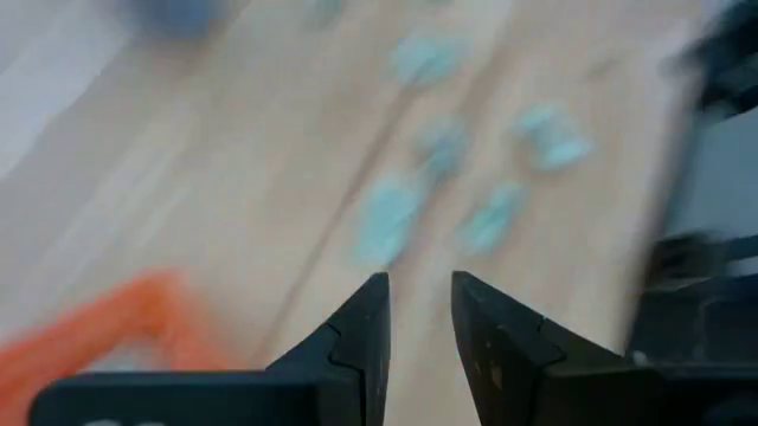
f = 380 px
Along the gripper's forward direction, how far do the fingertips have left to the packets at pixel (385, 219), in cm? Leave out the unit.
16.3
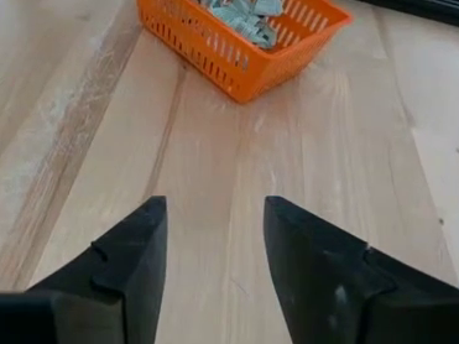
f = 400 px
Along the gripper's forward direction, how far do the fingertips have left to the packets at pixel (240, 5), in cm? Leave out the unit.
27.6
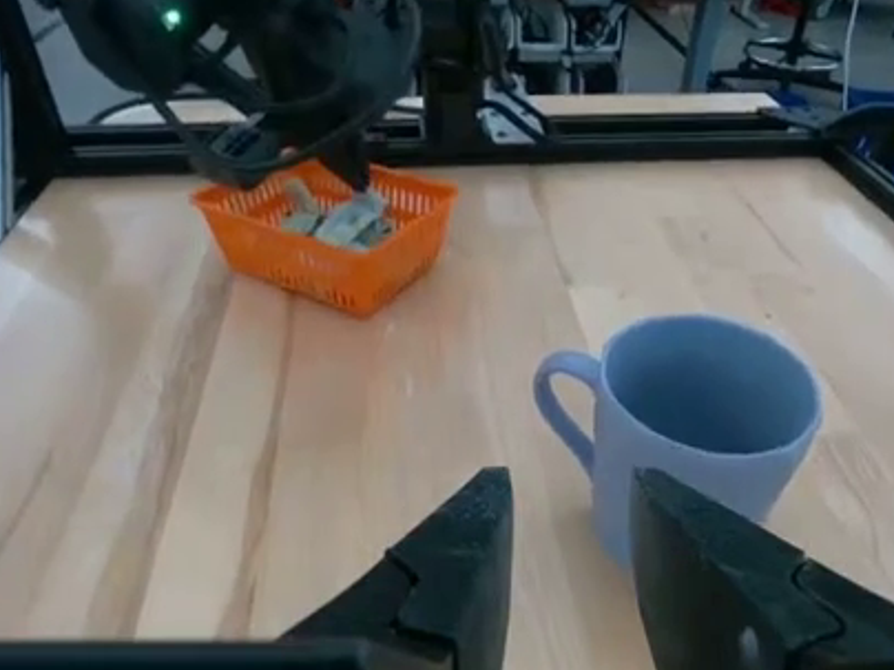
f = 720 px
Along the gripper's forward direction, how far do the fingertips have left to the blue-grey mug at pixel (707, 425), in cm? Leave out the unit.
20.2
